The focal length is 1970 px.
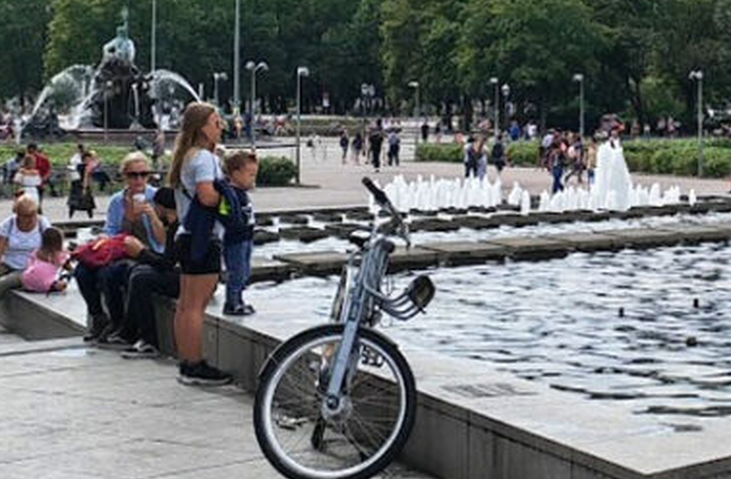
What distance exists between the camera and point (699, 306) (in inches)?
658

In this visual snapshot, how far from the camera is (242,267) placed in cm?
1254

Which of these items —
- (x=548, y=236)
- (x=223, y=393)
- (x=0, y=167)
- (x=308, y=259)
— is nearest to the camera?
(x=223, y=393)

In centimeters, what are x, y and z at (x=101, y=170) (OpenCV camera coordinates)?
(-627, -164, 4734)

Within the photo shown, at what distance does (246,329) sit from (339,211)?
2131cm

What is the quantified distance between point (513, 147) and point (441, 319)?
59.6 m

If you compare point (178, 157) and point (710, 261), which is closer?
point (178, 157)

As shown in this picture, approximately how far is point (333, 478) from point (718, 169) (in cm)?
5028

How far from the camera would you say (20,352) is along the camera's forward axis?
525 inches

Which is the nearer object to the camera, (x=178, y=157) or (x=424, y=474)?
(x=424, y=474)

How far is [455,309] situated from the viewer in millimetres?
16130

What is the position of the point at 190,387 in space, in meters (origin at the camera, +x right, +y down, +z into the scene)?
(-1.03, 0.87, 11.75)

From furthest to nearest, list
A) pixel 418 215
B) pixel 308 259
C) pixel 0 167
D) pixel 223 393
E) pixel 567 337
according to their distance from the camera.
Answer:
pixel 0 167
pixel 418 215
pixel 308 259
pixel 567 337
pixel 223 393

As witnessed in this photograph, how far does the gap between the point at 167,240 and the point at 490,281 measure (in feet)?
19.9

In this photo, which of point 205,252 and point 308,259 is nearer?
point 205,252

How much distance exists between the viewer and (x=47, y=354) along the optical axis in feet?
43.3

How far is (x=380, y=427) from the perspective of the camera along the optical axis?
349 inches

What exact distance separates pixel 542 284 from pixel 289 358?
10.0 meters

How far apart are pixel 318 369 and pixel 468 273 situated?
10.9 meters

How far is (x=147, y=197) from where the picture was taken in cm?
1511

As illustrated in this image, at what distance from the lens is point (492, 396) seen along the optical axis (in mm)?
8906

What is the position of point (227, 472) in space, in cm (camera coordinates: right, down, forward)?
(-63, 107, 916)

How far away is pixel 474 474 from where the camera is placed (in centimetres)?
852
